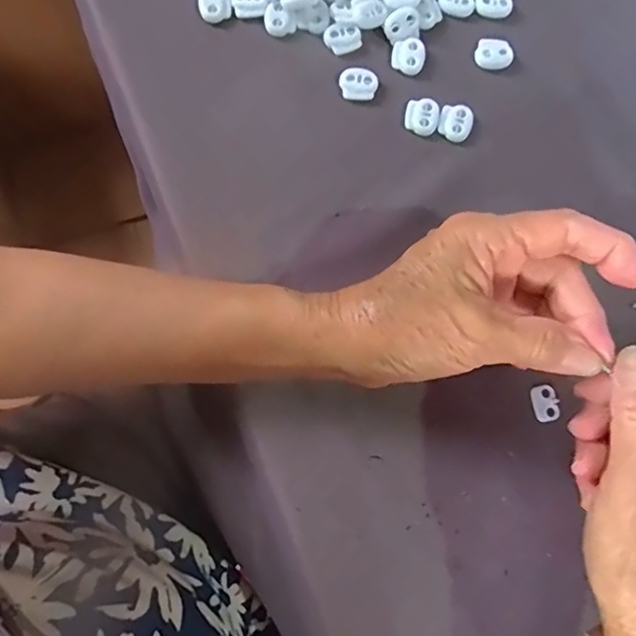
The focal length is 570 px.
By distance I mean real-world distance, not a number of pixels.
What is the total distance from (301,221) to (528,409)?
6.30 inches

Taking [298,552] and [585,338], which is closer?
[585,338]

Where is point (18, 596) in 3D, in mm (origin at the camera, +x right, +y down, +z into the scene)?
(-142, 132, 267)

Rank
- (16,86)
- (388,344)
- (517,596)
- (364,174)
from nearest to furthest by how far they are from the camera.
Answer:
(388,344), (517,596), (364,174), (16,86)

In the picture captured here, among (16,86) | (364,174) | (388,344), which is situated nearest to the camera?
(388,344)

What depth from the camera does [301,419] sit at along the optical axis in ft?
0.968

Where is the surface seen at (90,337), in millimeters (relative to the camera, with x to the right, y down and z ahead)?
(-101, 9, 253)

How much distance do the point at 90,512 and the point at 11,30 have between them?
621 millimetres

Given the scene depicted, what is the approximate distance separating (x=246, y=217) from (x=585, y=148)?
0.665 ft

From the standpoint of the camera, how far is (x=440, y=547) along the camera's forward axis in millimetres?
283

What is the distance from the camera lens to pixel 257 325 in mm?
248

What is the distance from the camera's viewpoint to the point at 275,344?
0.251 meters

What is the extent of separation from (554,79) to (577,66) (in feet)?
0.059

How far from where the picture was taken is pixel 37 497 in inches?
12.99

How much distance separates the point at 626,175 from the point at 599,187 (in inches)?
0.69

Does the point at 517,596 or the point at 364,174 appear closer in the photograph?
the point at 517,596

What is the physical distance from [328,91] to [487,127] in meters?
0.096

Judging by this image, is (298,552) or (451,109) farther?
(451,109)

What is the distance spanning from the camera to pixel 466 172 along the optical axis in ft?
1.074

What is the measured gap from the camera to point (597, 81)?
1.119 feet

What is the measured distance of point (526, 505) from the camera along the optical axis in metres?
0.291

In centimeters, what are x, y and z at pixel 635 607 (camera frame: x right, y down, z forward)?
(11.6, 10.6, 20.7)

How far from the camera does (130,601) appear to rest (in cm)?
28.3
